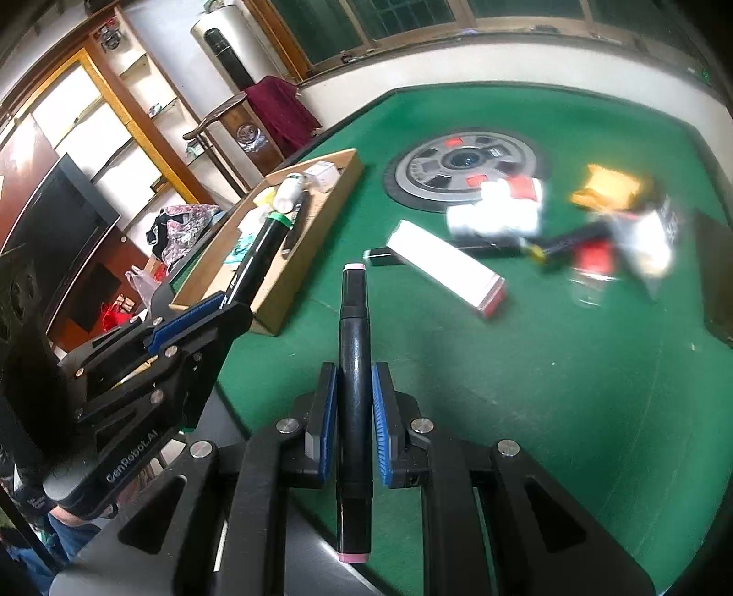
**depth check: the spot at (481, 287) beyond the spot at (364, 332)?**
yep

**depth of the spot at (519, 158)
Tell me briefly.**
The spot at (519, 158) is at a depth of 26.5 centimeters.

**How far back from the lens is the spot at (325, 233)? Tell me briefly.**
Relative to the camera, the spot at (325, 233) sits at a depth of 32.1 centimeters.

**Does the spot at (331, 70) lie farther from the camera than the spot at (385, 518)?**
yep

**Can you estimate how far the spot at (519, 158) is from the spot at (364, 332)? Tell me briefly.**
Measured in 3D, the distance from the spot at (364, 332) to the spot at (519, 158) is 30.5 centimeters.

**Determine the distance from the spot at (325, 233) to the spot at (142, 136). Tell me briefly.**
The distance of the spot at (325, 233) from the spot at (142, 136) is about 190.0 centimeters.

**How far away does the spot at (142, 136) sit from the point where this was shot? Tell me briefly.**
The spot at (142, 136) lies at roughly 121.4 centimeters from the camera.

